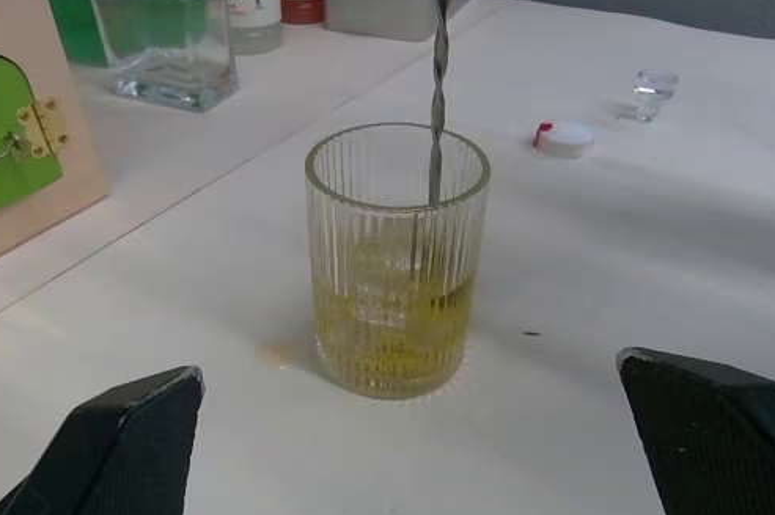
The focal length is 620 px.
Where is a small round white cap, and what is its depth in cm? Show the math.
Position in the image: (563, 135)
Endpoints: (535, 139), (593, 139)
Apparent span = 593 - 535 = 58 px
Real span ≈ 3.9 cm
Distance = focal length * real span / apparent span = 620 * 3.9 / 58 = 41.7 cm
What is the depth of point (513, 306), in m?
0.30
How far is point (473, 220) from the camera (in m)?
0.22
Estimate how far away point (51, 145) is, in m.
0.33
